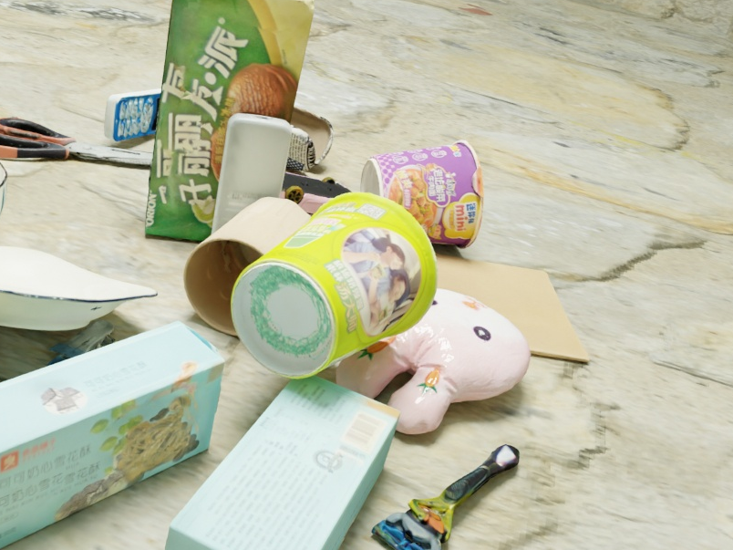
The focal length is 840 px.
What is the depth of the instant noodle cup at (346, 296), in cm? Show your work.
Edge pixels: (253, 358), (419, 223)
Physical size across the line of sight ≈ 14.5 cm
Apparent size = √((419 - 253)² + (358 - 223)²) = 214 px
Depth = focal length × physical size / apparent size = 840 × 14.5 / 214 = 56.9 cm
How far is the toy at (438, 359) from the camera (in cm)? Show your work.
Edge pixels: (396, 428), (522, 334)
Physical size across the line of sight ≈ 12.2 cm
Apparent size = √((522 - 396)² + (428 - 334)²) = 157 px
Depth = focal length × physical size / apparent size = 840 × 12.2 / 157 = 65.3 cm
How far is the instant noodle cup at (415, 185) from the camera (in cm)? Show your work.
Edge pixels: (360, 189), (483, 189)
Physical size across the line of sight ≈ 12.3 cm
Apparent size = 483 - 360 = 123 px
Depth = focal length × physical size / apparent size = 840 × 12.3 / 123 = 84.0 cm
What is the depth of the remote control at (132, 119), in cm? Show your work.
Edge pixels: (105, 116), (156, 116)
Physical size across the line of sight ≈ 5.8 cm
Apparent size = 156 - 105 = 51 px
Depth = focal length × physical size / apparent size = 840 × 5.8 / 51 = 95.5 cm
